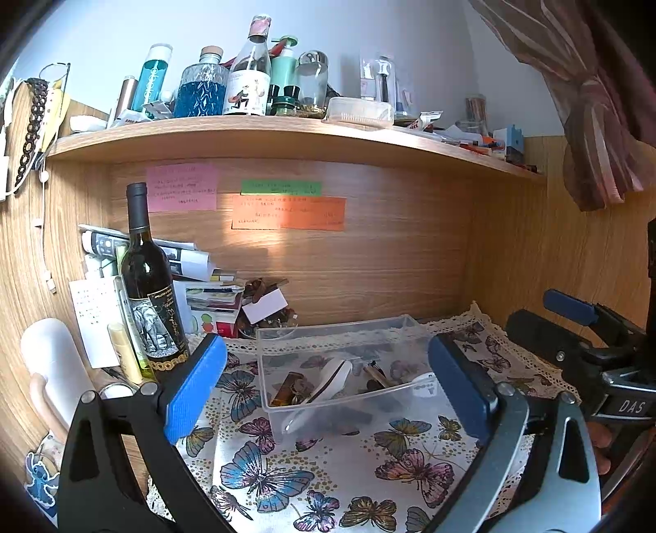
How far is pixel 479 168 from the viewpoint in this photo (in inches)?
12.06

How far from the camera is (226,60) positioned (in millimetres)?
231

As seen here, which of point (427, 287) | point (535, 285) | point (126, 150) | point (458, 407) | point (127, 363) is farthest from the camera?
point (427, 287)

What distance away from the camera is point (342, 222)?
18.56 inches

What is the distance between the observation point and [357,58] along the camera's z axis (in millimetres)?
395

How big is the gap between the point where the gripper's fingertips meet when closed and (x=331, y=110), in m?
0.192

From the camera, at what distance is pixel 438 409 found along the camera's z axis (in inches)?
11.32

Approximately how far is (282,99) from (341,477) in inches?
16.74

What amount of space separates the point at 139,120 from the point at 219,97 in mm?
103

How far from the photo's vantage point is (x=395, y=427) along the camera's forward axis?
26.3 centimetres

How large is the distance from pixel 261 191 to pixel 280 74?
206mm

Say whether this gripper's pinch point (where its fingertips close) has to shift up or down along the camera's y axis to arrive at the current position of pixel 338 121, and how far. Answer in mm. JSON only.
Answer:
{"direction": "up", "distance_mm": 172}

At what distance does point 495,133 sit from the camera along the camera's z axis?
0.367m

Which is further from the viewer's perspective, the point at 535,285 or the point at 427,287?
the point at 427,287

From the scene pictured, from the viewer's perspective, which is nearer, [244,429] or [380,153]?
[244,429]

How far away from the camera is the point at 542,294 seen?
1.075ft

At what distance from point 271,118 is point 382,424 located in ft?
1.207

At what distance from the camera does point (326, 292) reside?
50.3 centimetres

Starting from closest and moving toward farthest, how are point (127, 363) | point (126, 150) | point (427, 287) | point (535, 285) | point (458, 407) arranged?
1. point (458, 407)
2. point (126, 150)
3. point (127, 363)
4. point (535, 285)
5. point (427, 287)

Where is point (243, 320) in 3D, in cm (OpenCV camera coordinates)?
(-14.4, 9.5, 40.6)

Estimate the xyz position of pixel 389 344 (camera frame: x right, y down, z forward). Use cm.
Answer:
(11.6, 15.1, 45.5)

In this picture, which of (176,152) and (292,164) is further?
(292,164)

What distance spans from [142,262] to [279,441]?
0.262 m

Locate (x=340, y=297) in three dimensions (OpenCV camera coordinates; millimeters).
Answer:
(25, 67, 514)

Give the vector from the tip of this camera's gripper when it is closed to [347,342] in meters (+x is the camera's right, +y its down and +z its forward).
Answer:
(0.035, 0.109, 0.320)

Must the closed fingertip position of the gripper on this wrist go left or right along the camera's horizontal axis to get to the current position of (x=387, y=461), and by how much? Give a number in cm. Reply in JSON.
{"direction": "right", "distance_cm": 6.7}

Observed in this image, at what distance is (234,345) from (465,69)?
82.5cm
